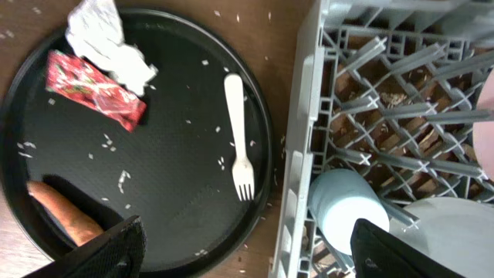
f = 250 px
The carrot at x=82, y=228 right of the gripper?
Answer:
no
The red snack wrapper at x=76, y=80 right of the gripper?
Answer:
no
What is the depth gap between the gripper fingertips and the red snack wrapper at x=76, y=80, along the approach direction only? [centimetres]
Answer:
~25.2 cm
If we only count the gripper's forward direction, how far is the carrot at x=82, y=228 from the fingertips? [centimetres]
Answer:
~16.4 cm
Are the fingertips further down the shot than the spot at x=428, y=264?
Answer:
no
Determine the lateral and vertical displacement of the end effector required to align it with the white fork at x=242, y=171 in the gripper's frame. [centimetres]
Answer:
0.4 cm to the left; 9.5 cm down
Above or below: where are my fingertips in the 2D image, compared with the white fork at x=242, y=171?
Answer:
below
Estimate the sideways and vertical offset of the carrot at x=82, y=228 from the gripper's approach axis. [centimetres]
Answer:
20.6 cm to the left; 16.3 cm down
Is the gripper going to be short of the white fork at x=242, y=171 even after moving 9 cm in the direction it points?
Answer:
yes
